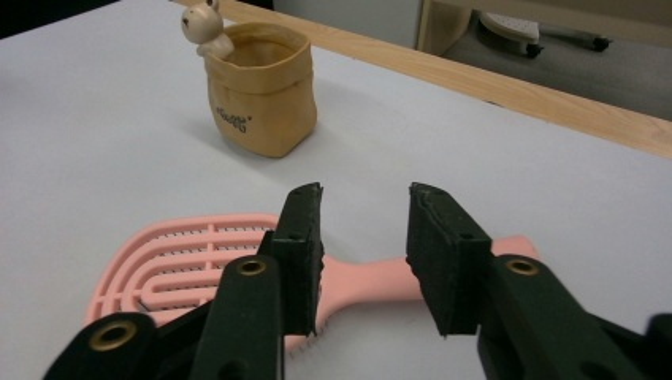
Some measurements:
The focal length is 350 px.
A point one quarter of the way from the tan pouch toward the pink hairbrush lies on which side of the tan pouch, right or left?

Left

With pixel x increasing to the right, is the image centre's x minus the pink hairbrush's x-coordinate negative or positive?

Positive

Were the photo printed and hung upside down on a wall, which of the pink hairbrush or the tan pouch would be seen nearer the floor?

The tan pouch

